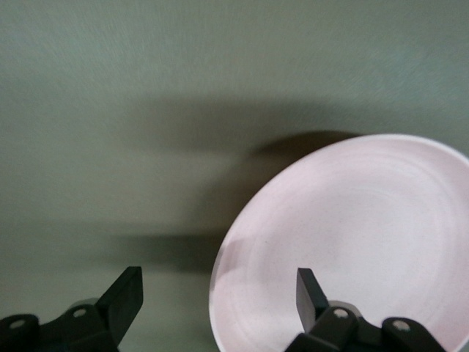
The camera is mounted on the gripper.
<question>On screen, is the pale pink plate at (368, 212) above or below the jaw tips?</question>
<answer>Above</answer>
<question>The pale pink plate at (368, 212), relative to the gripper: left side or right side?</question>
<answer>Right</answer>
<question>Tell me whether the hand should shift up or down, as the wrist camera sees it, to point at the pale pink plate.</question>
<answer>Up</answer>
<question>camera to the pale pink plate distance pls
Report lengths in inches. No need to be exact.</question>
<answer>Roughly 8 in</answer>
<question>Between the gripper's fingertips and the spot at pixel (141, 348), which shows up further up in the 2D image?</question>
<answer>The gripper's fingertips</answer>
